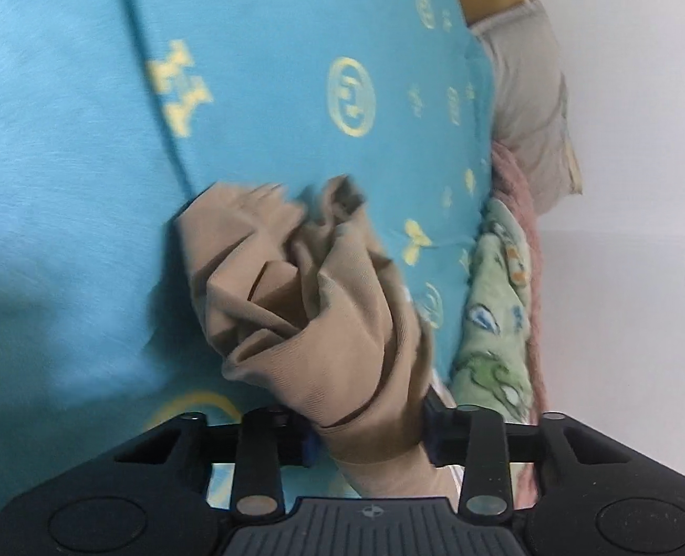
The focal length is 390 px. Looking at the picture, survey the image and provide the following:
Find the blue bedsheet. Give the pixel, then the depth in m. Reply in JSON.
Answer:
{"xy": [81, 142], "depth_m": 0.126}

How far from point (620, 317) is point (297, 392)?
4.061 ft

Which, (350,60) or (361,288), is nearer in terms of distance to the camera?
(361,288)

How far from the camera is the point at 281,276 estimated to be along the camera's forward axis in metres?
0.14

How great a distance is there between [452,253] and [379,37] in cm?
41.3

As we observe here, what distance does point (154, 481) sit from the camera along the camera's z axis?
6.2cm

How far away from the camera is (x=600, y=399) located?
2.710 feet

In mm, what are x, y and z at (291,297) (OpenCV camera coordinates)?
(-18, 7, 138)

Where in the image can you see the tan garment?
(312, 310)

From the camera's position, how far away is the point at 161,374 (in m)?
0.16

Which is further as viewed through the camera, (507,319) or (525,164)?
(525,164)

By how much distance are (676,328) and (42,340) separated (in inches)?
53.39

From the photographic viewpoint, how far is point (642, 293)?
3.313ft

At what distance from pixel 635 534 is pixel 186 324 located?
0.594ft

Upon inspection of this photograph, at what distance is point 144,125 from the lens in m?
0.15

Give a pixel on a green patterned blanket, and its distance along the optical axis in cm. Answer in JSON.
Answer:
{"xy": [496, 321], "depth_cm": 72.5}

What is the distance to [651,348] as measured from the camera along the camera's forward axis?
33.80 inches

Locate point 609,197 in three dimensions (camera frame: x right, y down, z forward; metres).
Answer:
(0.974, -0.313, 1.175)

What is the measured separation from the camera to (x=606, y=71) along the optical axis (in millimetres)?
896

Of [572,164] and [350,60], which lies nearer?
[350,60]
